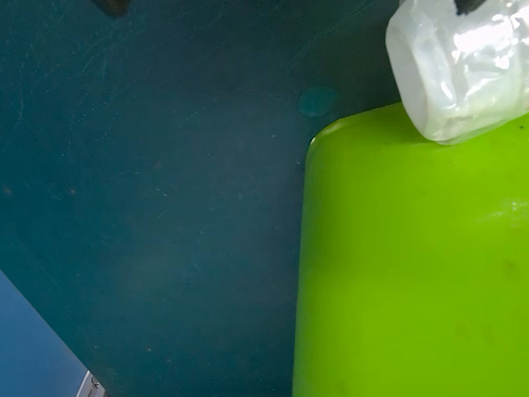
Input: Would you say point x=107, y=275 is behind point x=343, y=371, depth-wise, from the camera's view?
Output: Yes.
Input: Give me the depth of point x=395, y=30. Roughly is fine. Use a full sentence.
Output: In this image, the depth of point x=395, y=30 is roughly 4in.
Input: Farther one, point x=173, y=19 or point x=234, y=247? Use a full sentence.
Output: Depth comparison of point x=173, y=19 and point x=234, y=247: the farther is point x=234, y=247.
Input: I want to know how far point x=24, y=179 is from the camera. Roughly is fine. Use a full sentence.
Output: The distance from the camera to point x=24, y=179 is 9in.
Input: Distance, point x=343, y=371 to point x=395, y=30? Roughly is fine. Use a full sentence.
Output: The straight-line distance between point x=343, y=371 and point x=395, y=30 is 4in.
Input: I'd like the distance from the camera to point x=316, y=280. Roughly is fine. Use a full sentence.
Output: The photo places point x=316, y=280 at a depth of 4in.
